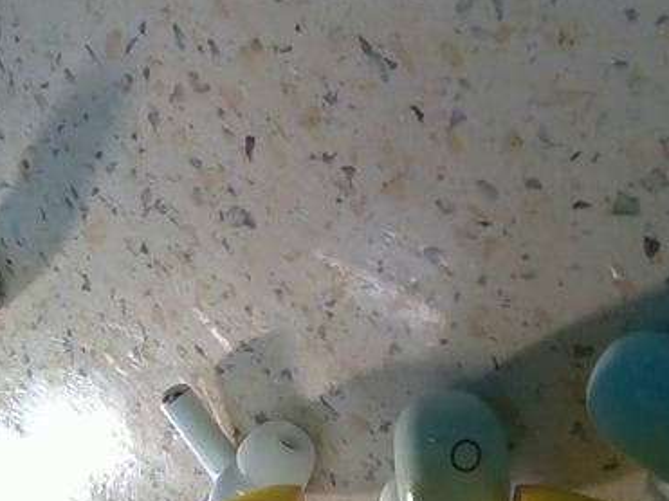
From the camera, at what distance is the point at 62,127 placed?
13.2cm

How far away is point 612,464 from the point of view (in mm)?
90

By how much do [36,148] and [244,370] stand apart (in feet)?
0.192

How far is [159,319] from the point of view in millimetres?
132

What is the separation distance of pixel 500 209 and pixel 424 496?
38mm

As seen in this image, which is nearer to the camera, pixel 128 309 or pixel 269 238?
pixel 269 238

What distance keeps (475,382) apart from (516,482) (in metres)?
0.016

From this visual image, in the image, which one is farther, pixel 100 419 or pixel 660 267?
pixel 100 419

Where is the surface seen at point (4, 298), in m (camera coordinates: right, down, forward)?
(-0.071, 0.010, 0.159)

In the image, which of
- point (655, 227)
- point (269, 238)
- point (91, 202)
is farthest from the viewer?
point (91, 202)

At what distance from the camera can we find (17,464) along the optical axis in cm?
17.7

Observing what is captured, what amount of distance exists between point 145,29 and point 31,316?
0.072m

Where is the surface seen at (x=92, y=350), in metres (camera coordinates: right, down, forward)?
(-0.048, 0.020, 0.146)

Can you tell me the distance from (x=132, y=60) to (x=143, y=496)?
0.089 meters

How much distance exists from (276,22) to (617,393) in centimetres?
6.7

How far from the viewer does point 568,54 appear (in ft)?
0.259

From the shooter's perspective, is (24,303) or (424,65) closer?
(424,65)

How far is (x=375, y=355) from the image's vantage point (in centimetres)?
10.7

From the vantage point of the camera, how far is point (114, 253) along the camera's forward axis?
134mm

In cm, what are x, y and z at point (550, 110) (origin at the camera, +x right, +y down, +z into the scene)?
(2.6, -1.7, 8.2)

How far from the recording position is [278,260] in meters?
0.112

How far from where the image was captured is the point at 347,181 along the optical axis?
0.101 m

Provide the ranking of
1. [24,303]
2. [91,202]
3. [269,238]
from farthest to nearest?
[24,303], [91,202], [269,238]
